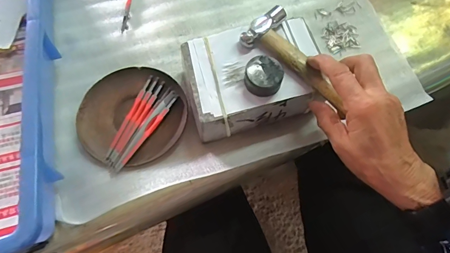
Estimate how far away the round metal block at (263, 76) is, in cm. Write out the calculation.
Endpoints: (263, 55), (263, 97)
Real span ≈ 4.2 cm
Span in the image = 97 − 55 = 42 px
Focal length ≈ 340 px
Distance = focal length × real span ÷ span in the image = 340 × 4.2 ÷ 42 = 34.0 cm
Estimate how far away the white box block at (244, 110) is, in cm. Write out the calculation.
Endpoints: (183, 87), (318, 49)
Real span ≈ 15.8 cm
Span in the image = √((318 − 183)² + (87 − 49)²) = 140 px
Distance = focal length × real span ÷ span in the image = 340 × 15.8 ÷ 140 = 38.4 cm
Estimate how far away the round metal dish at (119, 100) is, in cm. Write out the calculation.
Endpoints: (75, 116), (187, 116)
Real span ≈ 12.3 cm
Span in the image = 187 − 75 = 112 px
Distance = focal length × real span ÷ span in the image = 340 × 12.3 ÷ 112 = 37.3 cm
